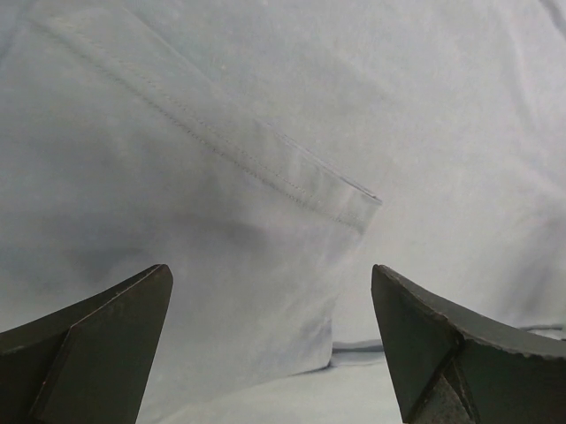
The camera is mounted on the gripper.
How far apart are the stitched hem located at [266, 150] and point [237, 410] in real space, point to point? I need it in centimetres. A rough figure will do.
Measured point to point, the stitched hem located at [266, 150] and point [237, 410] are 17 centimeters apart.
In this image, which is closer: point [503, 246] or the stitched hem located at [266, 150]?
Of point [503, 246] and the stitched hem located at [266, 150], nearest the camera position is the stitched hem located at [266, 150].
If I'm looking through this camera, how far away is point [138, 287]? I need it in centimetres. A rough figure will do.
The depth at point [138, 287] is 12 centimeters.
